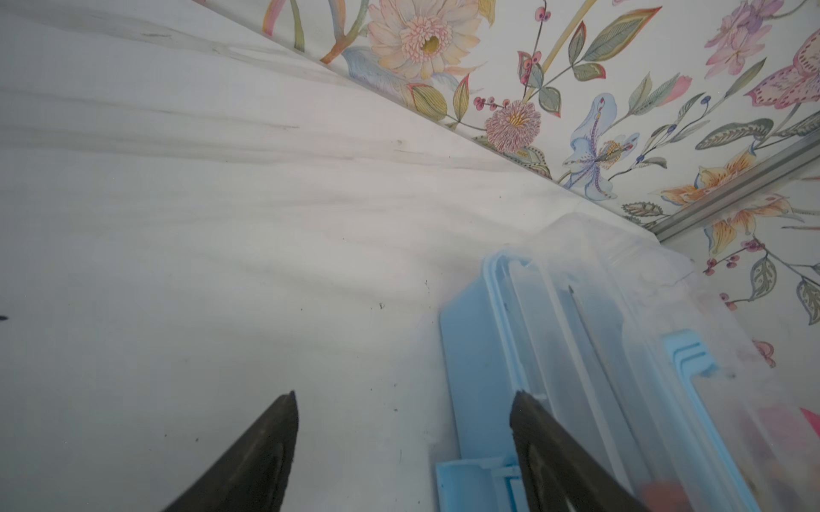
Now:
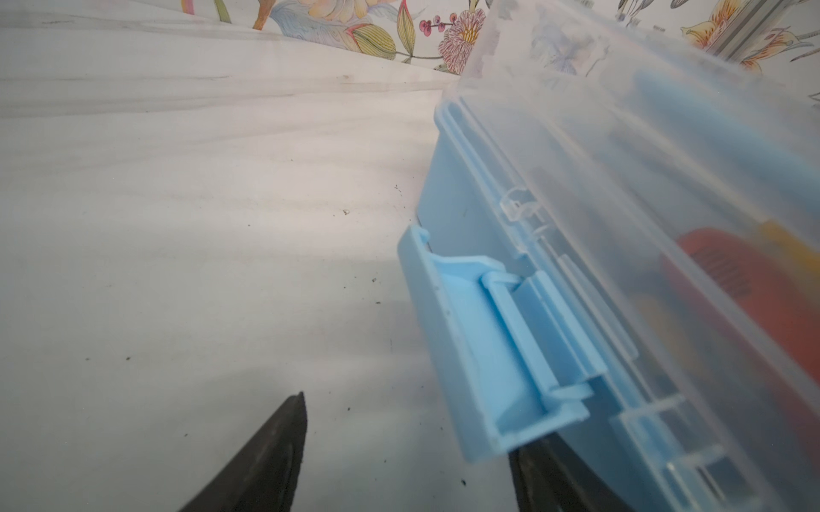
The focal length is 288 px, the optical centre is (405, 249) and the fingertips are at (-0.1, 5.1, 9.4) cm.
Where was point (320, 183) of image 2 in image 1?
[364, 269]
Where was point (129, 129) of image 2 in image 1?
[210, 180]
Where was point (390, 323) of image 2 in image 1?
[402, 432]
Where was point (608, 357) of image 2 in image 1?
out of view
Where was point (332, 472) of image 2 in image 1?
out of view
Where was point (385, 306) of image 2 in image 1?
[401, 415]
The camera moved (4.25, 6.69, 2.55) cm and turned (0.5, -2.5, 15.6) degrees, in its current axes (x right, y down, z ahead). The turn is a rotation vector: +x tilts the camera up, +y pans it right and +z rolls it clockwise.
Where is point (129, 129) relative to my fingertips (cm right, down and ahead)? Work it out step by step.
In image 1: (210, 180)
Lens distortion: small
Without the rotation = (210, 180) rotated by (-0.5, 2.5, -15.6) degrees = (217, 236)
Shift in y = 236 − 129 = 107 px
Pixels from centre = 236 − 249 = -13 px
Depth = (focal length × move down − pixels from centre × move ahead) / shift = (288 × 6.69 − (-13) × 2.55) / 107 = (1926.72 − (-33.15)) / 107 = 1959.87 / 107 = 18.3 cm
Right of the camera ≈ -17.7 cm
Down from the camera ≈ -7.1 cm
Offset = (right, down, depth) − fingertips = (-17.7, -7.1, 18.3) − (-0.1, 5.1, 9.4) = (-17.6, -12.2, 8.9) cm
If I closed now, would that point be between the fingertips? no
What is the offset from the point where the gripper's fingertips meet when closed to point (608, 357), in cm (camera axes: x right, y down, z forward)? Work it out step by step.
In image 1: out of view, so can't triangulate
Depth ≈ 7.8 cm
Right of the camera ≈ 5.5 cm
Down from the camera ≈ 2.7 cm
Offset = (right, down, depth) − fingertips = (5.5, 2.7, 7.8) − (-0.1, 5.1, 9.4) = (5.6, -2.4, -1.6) cm
If I closed now, would that point be between the fingertips? no
